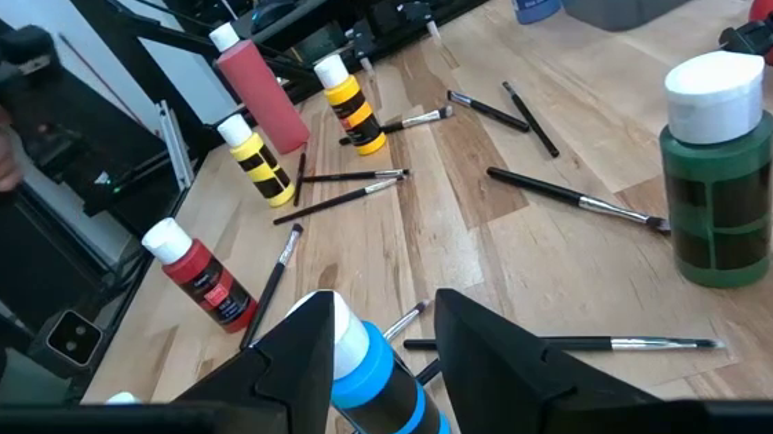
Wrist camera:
Is the green bottle at x=718, y=134 less than 9 in away from the gripper tips or not? Return JSON.
Answer: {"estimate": true}
alignment move for the yellow bottle at x=347, y=102 (inches)? Return JSON. Count left and down as positive.
Answer: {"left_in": 0.5, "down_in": -0.7}
Robot self-check: advance 5.8 in in gripper direction; still short of the yellow bottle at x=347, y=102? Return JSON.
Answer: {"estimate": true}
